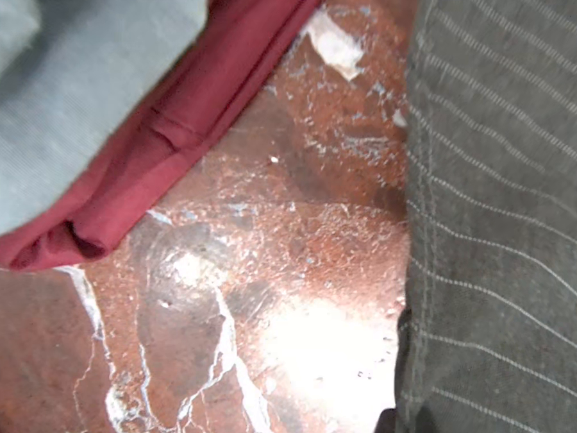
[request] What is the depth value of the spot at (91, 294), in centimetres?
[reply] Its depth is about 17.5 cm.
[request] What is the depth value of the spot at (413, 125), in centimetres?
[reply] Its depth is about 14.3 cm.
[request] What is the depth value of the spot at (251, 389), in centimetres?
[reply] Its depth is about 17.3 cm.
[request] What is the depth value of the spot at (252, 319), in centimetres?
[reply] Its depth is about 16.8 cm.
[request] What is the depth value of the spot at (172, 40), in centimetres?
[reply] Its depth is about 11.7 cm.
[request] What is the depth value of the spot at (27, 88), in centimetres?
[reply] Its depth is about 11.7 cm.
